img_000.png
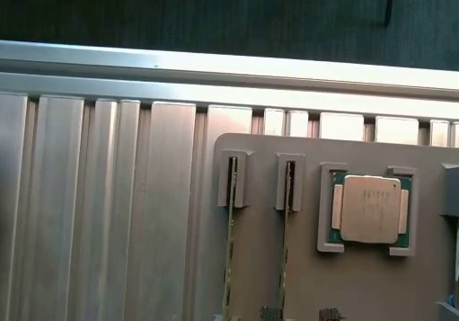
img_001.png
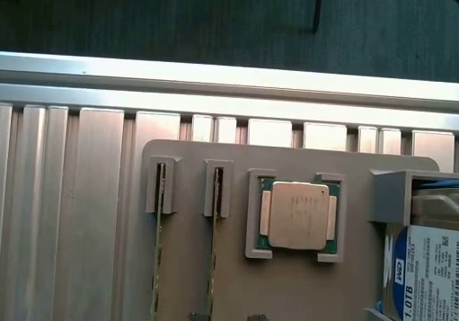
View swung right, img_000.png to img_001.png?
yes

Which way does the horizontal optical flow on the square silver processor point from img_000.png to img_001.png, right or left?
left

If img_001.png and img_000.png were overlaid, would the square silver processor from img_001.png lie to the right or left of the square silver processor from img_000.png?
left

